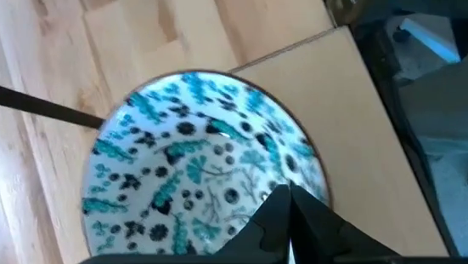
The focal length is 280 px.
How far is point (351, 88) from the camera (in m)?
0.20
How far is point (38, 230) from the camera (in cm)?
25.7
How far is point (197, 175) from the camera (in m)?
0.16
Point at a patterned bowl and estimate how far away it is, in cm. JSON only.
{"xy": [202, 142], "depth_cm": 15.6}
